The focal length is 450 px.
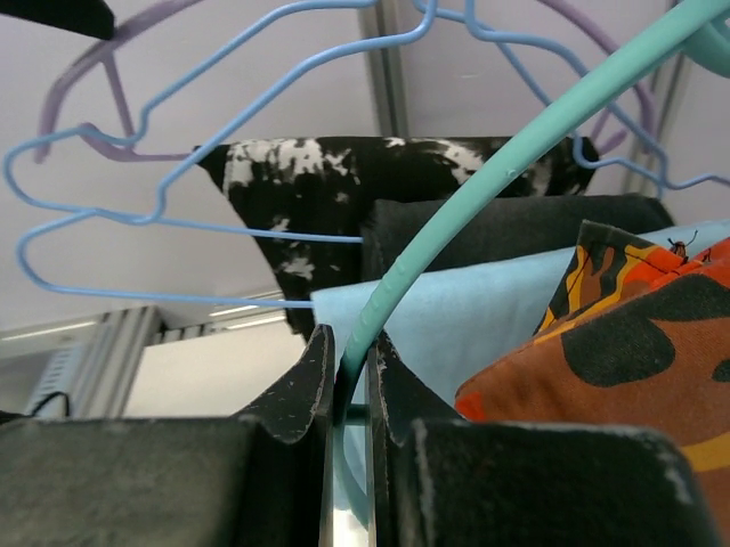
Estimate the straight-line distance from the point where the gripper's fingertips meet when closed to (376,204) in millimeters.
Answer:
141

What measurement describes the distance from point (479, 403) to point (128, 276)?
0.626 m

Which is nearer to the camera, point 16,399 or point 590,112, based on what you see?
point 590,112

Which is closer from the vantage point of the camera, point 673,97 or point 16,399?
point 673,97

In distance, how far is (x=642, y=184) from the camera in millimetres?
601

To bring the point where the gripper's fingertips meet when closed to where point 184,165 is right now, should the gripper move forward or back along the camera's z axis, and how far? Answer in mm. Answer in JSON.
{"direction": "forward", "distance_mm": 43}

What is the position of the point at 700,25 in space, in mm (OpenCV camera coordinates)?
(63, -47, 83)

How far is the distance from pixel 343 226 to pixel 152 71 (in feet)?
1.108

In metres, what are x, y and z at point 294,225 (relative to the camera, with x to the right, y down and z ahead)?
(-0.046, -0.034, 0.294)

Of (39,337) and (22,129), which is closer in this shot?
(22,129)

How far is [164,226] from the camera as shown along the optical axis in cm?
59.9

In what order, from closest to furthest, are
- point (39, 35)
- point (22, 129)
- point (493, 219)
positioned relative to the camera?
point (493, 219) < point (39, 35) < point (22, 129)

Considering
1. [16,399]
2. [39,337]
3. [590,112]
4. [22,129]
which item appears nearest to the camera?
[590,112]

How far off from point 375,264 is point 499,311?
3.09 inches

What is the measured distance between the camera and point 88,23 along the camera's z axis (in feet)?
0.682

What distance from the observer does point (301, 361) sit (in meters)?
0.112

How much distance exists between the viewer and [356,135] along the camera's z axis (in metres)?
0.548

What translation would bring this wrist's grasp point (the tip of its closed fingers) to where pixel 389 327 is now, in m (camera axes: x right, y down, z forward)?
(0.017, 0.006, 0.086)

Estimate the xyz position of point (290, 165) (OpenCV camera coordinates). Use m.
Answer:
(-0.046, -0.069, 0.277)

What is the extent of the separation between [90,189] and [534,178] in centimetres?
52.1

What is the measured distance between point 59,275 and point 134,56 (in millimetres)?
337

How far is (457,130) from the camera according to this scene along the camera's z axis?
1.821ft

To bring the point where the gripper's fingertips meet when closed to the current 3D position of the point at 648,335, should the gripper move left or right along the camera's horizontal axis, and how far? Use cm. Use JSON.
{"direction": "right", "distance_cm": 9.1}

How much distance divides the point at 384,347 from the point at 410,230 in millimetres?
154

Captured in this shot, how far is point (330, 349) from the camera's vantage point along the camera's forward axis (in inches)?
4.82

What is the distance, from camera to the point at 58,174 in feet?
1.754

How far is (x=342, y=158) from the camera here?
279 millimetres
